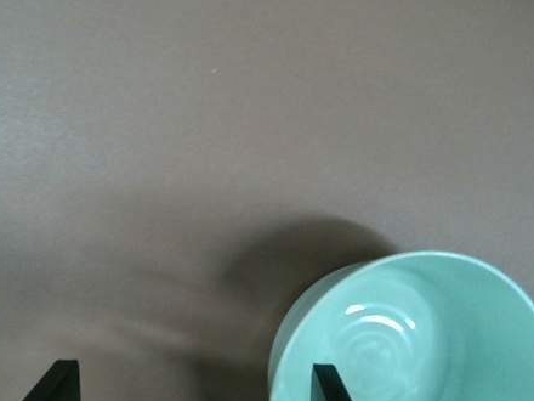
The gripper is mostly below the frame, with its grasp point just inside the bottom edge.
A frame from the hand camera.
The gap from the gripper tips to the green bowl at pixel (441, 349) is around 12.9cm.
